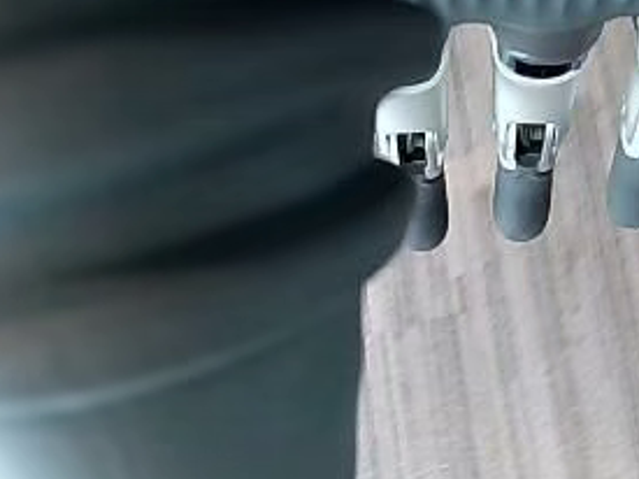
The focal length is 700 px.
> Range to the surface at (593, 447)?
That's 60.3 centimetres.
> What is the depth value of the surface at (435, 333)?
The camera is 73.6 centimetres from the surface at (435, 333).
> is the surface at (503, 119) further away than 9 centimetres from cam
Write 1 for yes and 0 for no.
1
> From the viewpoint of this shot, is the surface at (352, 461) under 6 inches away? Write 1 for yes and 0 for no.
1
